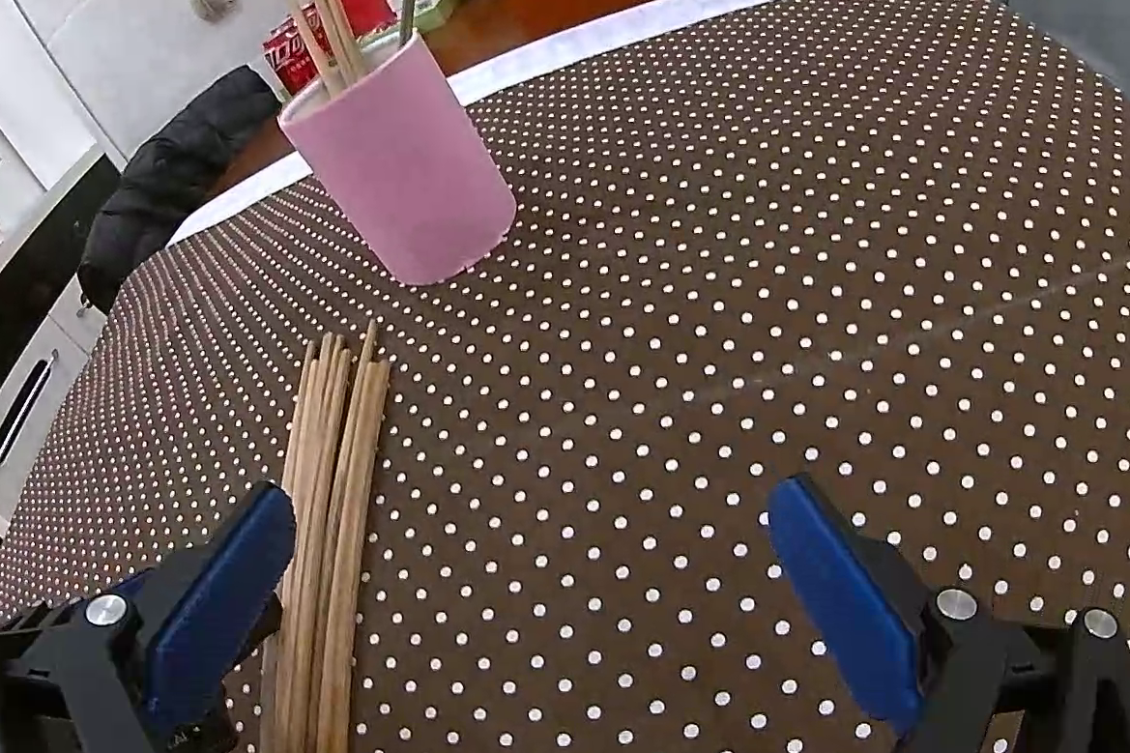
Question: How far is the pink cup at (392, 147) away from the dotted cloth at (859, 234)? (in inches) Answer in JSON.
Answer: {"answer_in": 7.9}

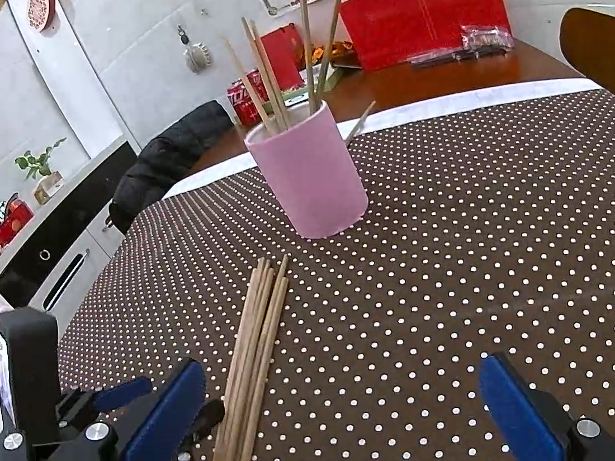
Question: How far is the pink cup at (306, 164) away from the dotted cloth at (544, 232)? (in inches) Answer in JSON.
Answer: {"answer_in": 7.8}

